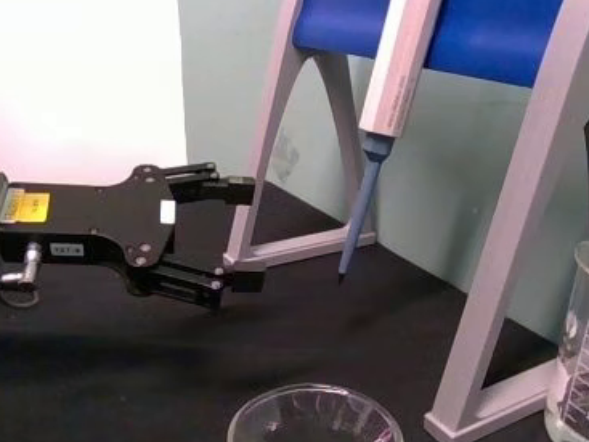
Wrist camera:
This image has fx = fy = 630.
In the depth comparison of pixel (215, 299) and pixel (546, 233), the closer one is pixel (215, 299).
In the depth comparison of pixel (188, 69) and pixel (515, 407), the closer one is pixel (515, 407).
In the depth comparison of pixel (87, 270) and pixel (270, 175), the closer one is pixel (87, 270).
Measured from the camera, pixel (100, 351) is 45.5 centimetres away.
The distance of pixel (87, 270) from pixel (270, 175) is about 33.7 centimetres.
